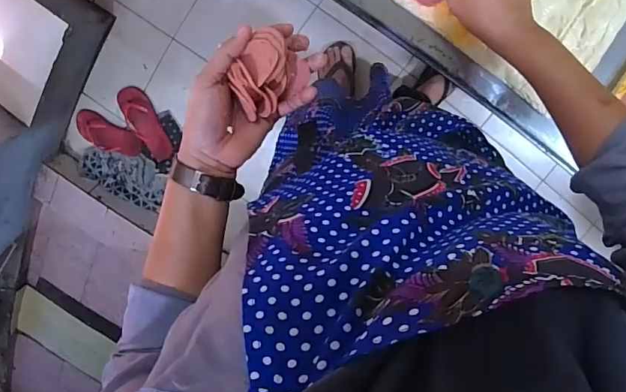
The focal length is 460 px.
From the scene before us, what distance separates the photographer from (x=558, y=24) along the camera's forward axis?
1.470ft

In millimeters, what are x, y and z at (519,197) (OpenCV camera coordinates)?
(157, 1, 327)

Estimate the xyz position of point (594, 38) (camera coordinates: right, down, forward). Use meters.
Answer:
(0.325, -0.191, 0.448)

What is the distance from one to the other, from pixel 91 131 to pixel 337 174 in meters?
1.27

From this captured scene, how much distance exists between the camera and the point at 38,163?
1266 millimetres

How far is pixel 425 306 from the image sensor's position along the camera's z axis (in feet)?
0.61

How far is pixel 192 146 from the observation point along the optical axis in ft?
1.27

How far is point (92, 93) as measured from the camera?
4.285 feet

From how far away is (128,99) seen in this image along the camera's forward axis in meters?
1.28

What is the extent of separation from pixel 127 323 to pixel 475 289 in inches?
12.76

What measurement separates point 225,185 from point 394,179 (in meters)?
0.15

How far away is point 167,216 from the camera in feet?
1.27

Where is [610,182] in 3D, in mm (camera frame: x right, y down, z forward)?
(241, -11, 320)

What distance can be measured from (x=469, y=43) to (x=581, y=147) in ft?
0.63

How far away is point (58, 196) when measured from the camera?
1.31 m

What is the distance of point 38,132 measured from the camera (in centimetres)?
115.7
